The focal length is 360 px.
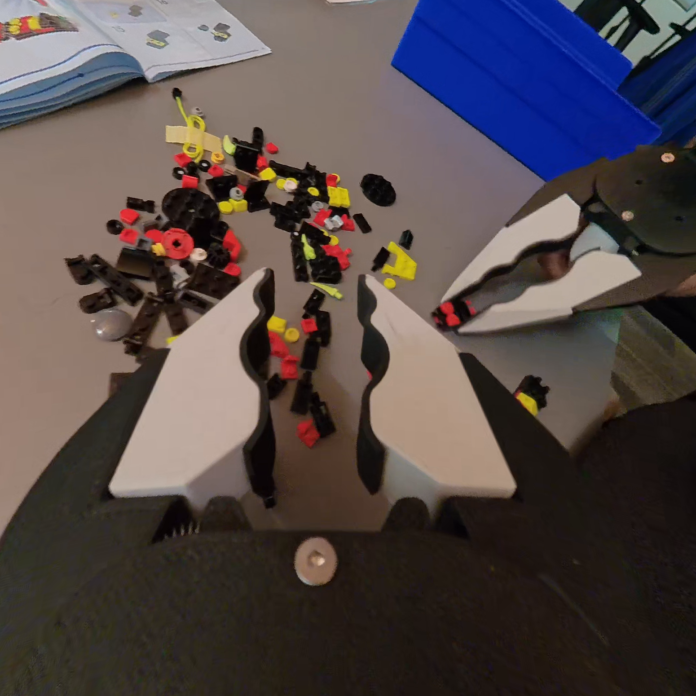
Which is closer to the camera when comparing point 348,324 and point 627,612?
point 627,612

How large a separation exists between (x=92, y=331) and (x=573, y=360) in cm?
34.1

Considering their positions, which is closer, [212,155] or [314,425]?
[314,425]

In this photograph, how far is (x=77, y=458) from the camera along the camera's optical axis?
0.217ft

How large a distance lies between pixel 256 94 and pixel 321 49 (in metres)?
0.133

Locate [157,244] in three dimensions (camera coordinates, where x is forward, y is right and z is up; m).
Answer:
(0.175, -0.099, 0.054)

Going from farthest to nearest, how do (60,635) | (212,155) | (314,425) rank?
1. (212,155)
2. (314,425)
3. (60,635)

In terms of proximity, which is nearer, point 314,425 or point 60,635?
point 60,635

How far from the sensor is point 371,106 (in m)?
0.336

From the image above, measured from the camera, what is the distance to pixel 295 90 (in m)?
0.291

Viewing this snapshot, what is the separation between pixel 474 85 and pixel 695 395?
378mm

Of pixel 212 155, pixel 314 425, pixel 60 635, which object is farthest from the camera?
pixel 212 155

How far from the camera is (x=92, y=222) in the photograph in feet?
0.556

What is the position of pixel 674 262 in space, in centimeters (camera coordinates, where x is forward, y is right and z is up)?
(21.3, 18.0, 5.0)

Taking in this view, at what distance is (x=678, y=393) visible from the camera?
75.87 inches

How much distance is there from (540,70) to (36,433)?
1.618 ft

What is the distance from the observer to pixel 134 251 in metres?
0.168

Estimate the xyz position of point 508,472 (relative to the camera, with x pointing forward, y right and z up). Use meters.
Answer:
(0.071, 0.028, -0.022)

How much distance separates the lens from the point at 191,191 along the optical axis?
198 millimetres

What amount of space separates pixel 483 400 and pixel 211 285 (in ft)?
0.487

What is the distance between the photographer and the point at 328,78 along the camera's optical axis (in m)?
0.322

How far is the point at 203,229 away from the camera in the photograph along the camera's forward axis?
0.632 ft

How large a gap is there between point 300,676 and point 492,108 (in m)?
0.498
